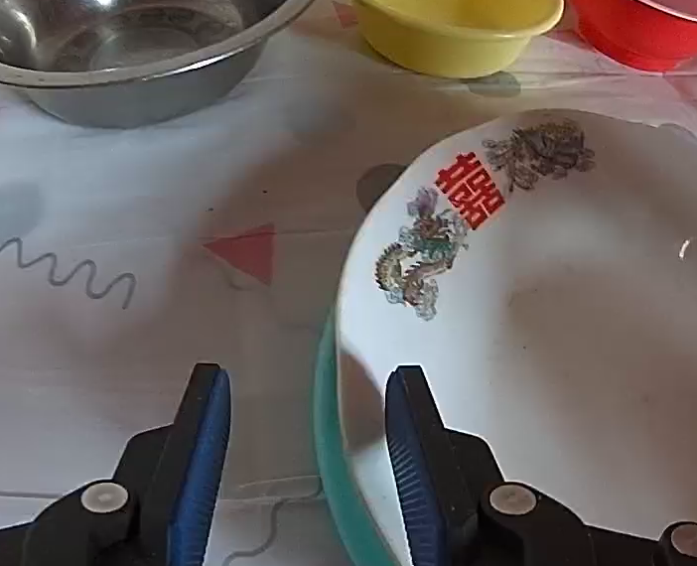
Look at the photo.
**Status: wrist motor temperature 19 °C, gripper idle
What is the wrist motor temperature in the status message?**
19 °C

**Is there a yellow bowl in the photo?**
Yes, there is.

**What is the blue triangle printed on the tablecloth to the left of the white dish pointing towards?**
The triangle there is red, not blue, and it points to the left.

**If you measured straight from the steel bowl at <130, 35> to the red bowl at <650, 4> with a ruler, what would you get?**
271 millimetres

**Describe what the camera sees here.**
A large white dish with a red Chinese character and a dragon design sits over something teal on a pale patterned tablecloth. Several bowls stand along the far side, including a shiny metal one. Two black gripper fingers with blue inner pads reach in from the bottom.

